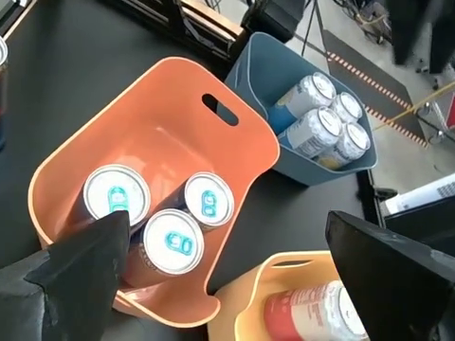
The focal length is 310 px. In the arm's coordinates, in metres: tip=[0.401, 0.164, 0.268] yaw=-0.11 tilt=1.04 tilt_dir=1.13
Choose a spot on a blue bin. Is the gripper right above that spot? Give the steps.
Blue bin: pixel (289, 162)
Going straight down, the gripper lands at: (79, 322)
Offset right in the image ≈ 0.266 m
Offset up in the image ≈ 0.245 m
Image right, in the arm's axes = (cos(yaw), sin(yaw)) = (cos(-0.11), sin(-0.11)) = (0.994, -0.110)
Image up, in the arm's axes = (-sin(yaw), cos(yaw)) = (0.110, 0.994)
Move = offset right × image right + offset up × image up = 0.266 × (0.994, -0.110) + 0.245 × (0.110, 0.994) = (0.291, 0.214) m
New position = tip + move = (0.401, 0.164) + (0.291, 0.214) = (0.692, 0.378) m
Length of the move = √(0.291² + 0.214²) = 0.361 m
Lined up (within 0.02 m)? 0.361 ≥ 0.02, so no
